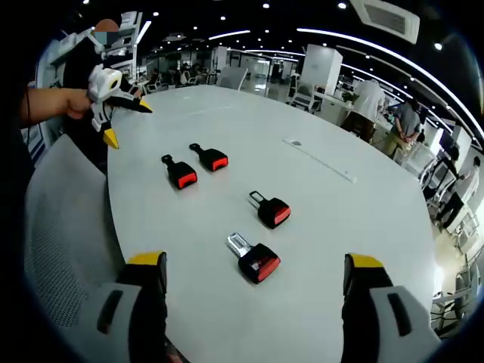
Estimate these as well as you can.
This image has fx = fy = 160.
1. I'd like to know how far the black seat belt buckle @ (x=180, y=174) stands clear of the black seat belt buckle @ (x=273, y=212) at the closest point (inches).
4.6
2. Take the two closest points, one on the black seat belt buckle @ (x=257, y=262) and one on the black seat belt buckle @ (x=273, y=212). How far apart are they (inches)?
1.9
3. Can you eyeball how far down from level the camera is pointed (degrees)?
41
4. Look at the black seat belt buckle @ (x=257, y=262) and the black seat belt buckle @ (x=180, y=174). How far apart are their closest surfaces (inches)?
5.7
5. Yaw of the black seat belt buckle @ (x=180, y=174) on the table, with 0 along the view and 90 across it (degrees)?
49
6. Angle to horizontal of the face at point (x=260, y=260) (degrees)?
2
